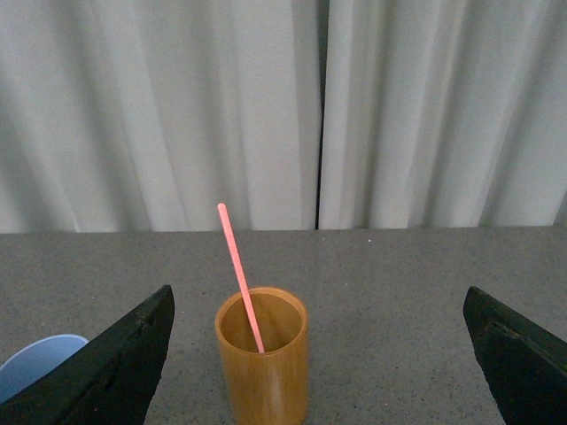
Measured along the approach axis, the fingertips are short of the blue cup by 12.9 centimetres.
For the fingers to line up with the blue cup, the hand should shift 22.2 centimetres left.
The up/down offset of the blue cup from the tool axis, in the gripper frame, is 19.2 centimetres down.
